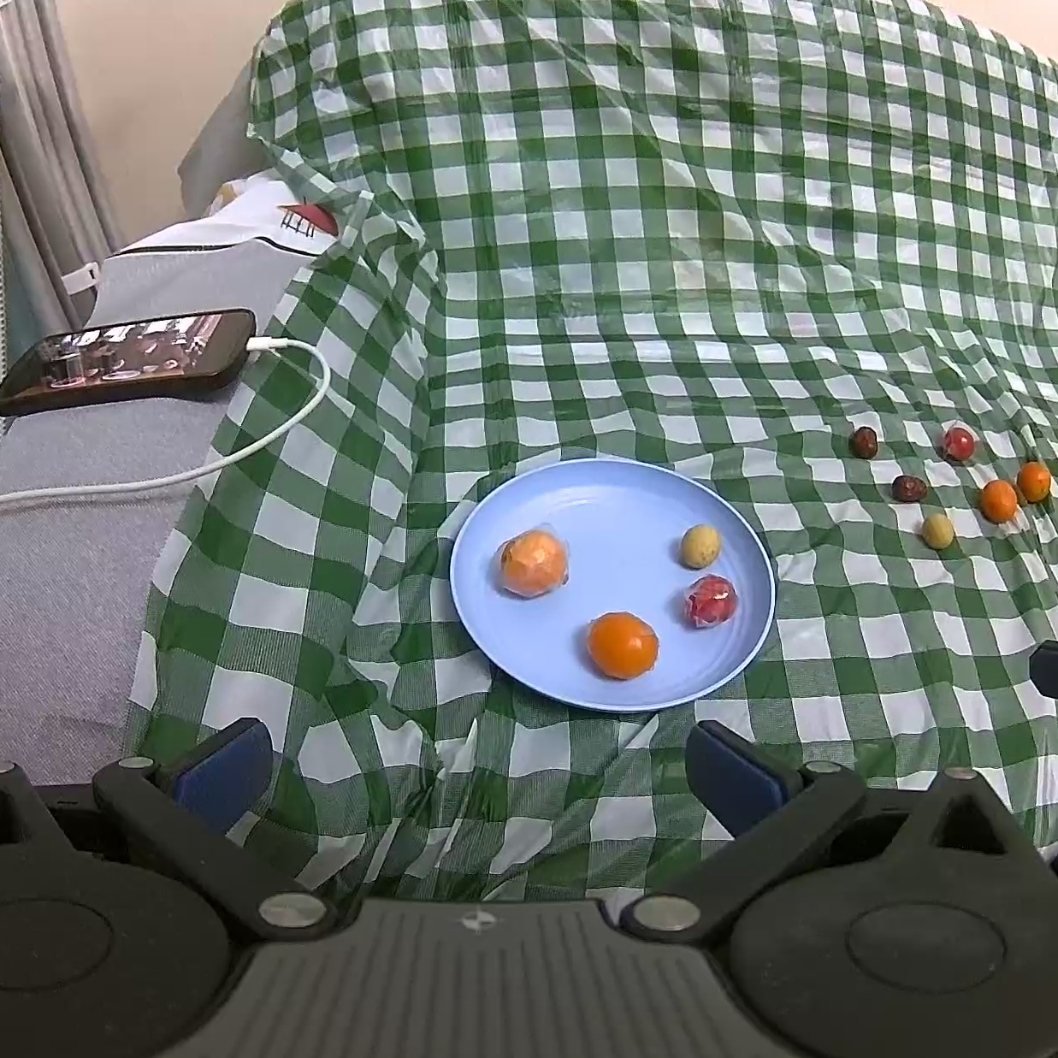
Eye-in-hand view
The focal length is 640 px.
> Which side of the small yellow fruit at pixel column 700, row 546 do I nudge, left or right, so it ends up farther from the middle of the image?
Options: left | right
left
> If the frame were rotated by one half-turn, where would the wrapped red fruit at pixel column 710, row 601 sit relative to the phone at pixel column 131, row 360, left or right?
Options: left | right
left
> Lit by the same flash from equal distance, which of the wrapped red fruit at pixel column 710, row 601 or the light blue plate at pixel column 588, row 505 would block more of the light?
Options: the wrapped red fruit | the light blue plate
the light blue plate
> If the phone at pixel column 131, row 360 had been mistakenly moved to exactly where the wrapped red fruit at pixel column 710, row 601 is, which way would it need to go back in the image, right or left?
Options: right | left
left
